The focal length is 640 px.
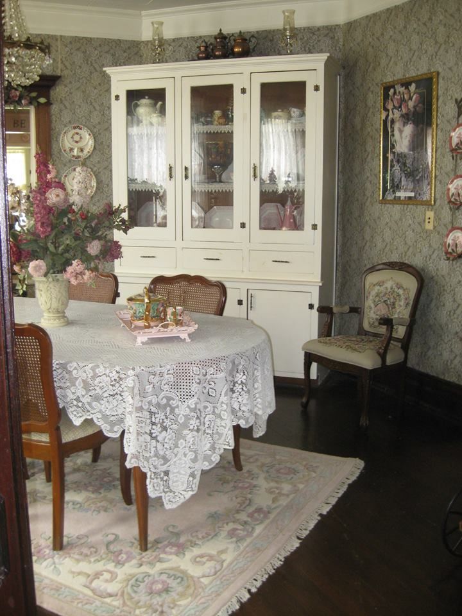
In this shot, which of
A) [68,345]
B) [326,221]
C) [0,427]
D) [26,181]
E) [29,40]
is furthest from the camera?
[26,181]

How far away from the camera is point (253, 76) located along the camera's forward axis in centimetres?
425

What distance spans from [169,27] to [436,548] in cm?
405

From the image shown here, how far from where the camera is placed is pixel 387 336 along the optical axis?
12.0ft

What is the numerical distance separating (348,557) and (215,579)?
1.64 feet

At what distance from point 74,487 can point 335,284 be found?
254 centimetres

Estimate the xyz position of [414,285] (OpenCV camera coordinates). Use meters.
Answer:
(1.12, -0.14, 3.90)

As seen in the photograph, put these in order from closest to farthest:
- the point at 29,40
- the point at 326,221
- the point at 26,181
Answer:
the point at 29,40 → the point at 326,221 → the point at 26,181

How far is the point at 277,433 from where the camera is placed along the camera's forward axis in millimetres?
3588

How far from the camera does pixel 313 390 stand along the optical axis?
4.38 meters

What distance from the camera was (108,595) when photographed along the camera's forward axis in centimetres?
213

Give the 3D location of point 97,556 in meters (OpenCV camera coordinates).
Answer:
(-0.49, 0.91, 2.36)

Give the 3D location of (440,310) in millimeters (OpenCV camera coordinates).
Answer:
(1271, 18, 3898)

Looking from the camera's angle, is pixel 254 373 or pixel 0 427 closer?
pixel 0 427

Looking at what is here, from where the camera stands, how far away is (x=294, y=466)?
10.3 ft

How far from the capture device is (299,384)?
4422mm

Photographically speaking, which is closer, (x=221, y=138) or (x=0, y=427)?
(x=0, y=427)

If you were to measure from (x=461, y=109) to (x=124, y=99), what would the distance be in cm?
228

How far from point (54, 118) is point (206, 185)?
54.8 inches

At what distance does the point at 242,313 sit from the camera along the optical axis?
175 inches

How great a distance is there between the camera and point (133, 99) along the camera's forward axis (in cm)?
457

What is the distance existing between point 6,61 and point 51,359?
1.79 metres
